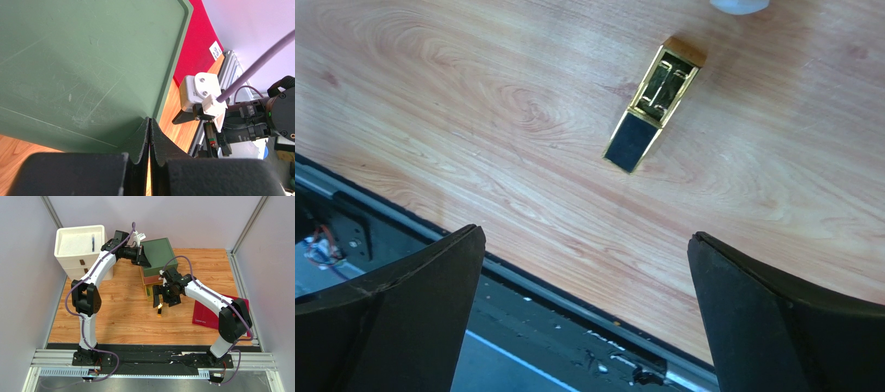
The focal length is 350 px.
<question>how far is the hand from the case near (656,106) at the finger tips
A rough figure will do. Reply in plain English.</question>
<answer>From the end effector fingertips to the case near (656,106) it is 8 cm.</answer>
